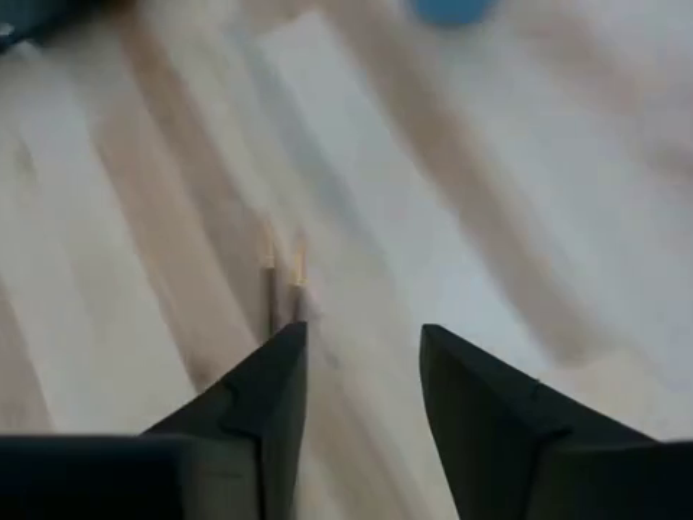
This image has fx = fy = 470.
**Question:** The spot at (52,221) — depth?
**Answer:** 294 millimeters.

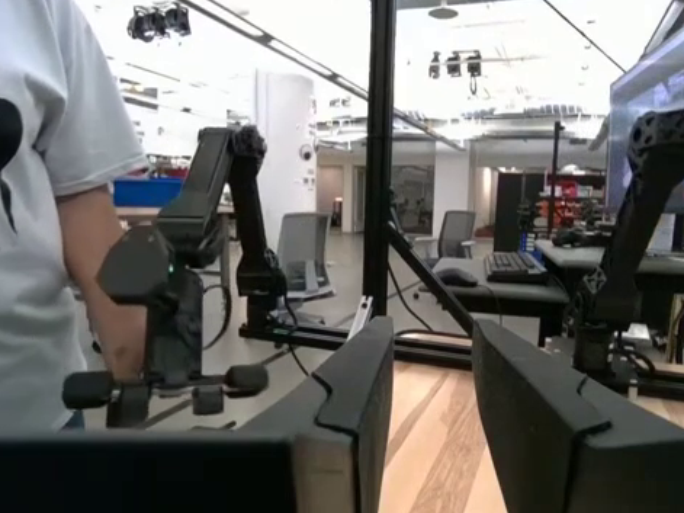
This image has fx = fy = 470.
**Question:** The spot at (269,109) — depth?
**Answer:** 3625 millimeters.

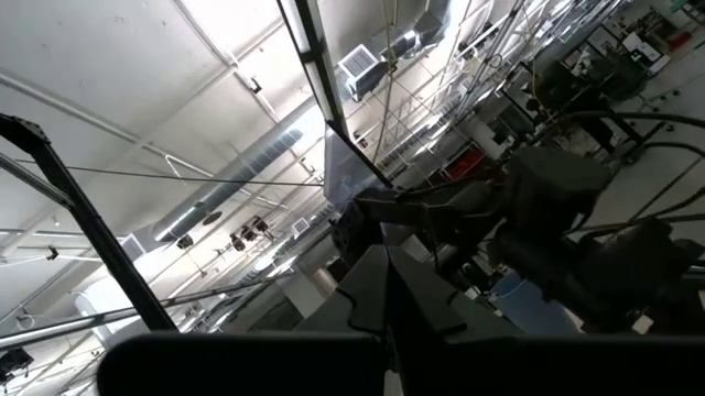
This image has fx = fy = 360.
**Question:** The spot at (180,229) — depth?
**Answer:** 3489 millimeters.

